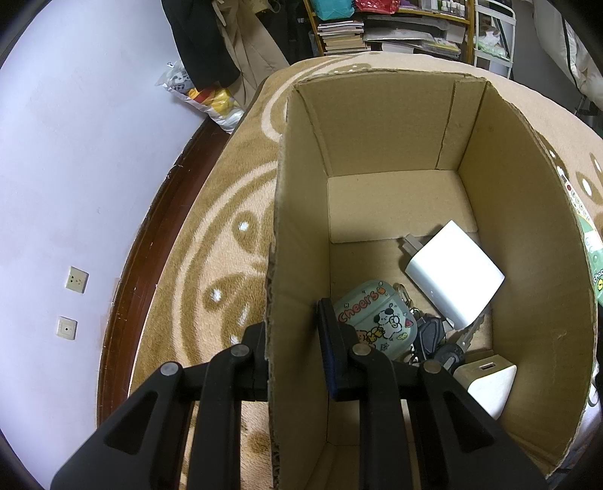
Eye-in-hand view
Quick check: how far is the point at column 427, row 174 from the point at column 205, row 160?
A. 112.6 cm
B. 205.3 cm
A.

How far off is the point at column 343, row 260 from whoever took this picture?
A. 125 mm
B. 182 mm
B.

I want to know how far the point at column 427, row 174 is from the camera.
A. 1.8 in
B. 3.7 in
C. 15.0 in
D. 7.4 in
D.

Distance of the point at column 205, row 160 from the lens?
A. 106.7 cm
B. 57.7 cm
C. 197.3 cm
A.

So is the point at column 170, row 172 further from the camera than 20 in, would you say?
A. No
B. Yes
B.

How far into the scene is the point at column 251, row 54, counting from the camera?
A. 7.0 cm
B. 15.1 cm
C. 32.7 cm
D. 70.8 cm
D.

